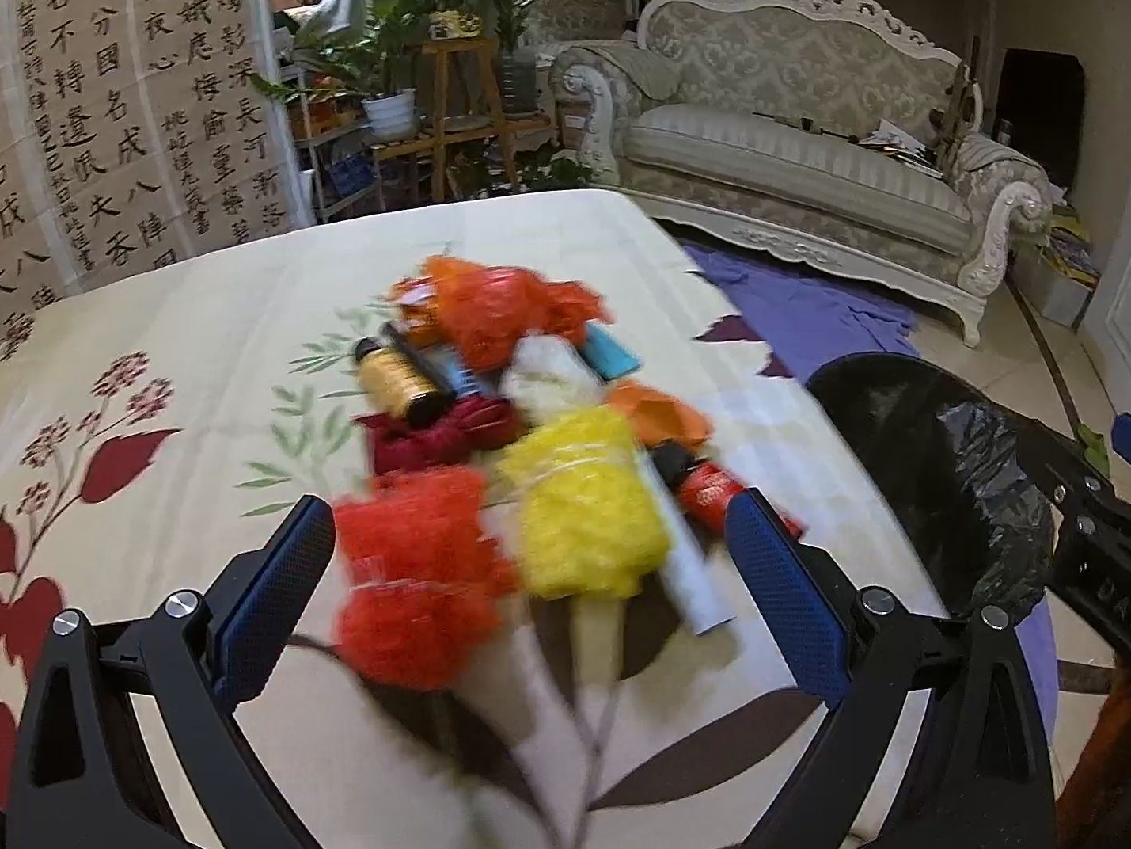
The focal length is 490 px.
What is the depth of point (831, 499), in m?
0.186
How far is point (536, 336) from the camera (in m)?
0.217
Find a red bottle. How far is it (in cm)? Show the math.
Pixel: (700, 485)
Edges: (679, 504), (708, 460)
Apparent span = √((708 − 679)² + (504 − 460)²) = 53 px
True span ≈ 2.1 cm
Distance = focal length × true span ÷ apparent span = 490 × 2.1 ÷ 53 = 19.4 cm
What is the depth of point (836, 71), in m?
1.465
